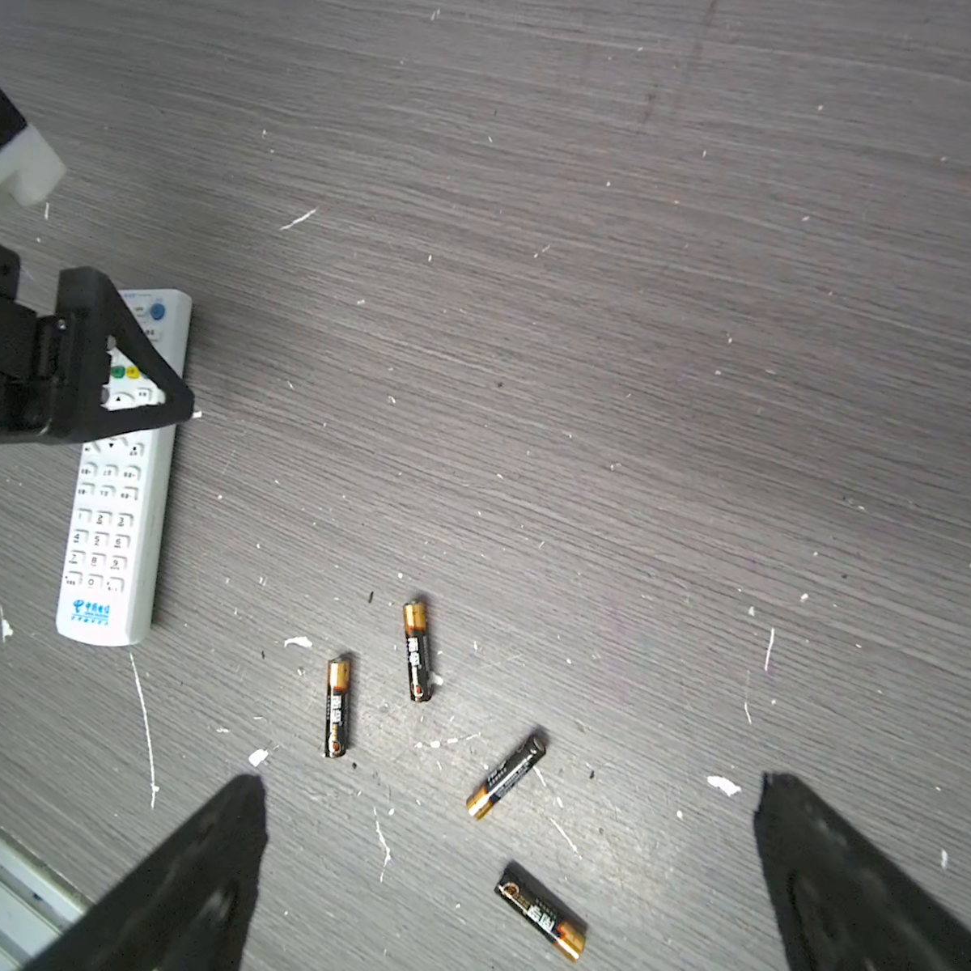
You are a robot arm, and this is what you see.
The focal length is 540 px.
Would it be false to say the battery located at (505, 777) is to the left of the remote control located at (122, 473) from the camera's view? yes
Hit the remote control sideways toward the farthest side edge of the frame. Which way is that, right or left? right
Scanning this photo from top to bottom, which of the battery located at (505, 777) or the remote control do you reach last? the battery
